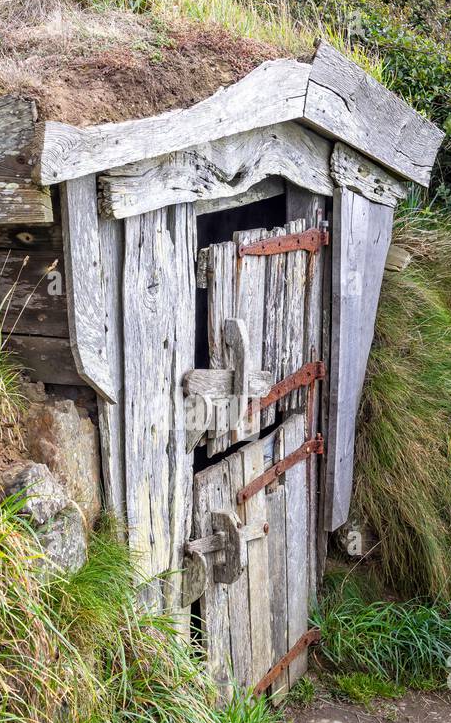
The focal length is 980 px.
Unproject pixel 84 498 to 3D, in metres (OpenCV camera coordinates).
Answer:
(-0.53, 0.51, 3.62)

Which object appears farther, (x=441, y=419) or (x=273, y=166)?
(x=441, y=419)

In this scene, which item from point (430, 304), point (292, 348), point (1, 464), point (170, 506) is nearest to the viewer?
point (1, 464)

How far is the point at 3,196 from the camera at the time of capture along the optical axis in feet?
10.5

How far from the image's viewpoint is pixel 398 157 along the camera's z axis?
5.79m

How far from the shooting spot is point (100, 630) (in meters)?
3.30

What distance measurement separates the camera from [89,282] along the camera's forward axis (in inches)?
136

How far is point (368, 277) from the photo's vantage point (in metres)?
5.84

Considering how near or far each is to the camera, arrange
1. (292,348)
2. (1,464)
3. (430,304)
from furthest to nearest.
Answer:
1. (430,304)
2. (292,348)
3. (1,464)

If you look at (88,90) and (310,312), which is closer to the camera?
(88,90)

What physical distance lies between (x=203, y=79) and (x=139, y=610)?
2189 millimetres

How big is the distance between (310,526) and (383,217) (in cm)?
189

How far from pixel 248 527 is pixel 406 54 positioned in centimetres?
439

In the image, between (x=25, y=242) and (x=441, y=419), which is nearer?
(x=25, y=242)

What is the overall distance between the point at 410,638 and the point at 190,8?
377cm

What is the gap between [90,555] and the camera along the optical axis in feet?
11.6

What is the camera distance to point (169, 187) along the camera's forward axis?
12.7ft

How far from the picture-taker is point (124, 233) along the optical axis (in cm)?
366

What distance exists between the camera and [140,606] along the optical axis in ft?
12.2

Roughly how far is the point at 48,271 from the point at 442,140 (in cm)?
412

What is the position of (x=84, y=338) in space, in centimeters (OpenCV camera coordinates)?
(-49, -8, 343)

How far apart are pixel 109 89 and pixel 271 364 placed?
179 cm

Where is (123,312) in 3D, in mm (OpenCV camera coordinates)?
(-382, -180, 3677)
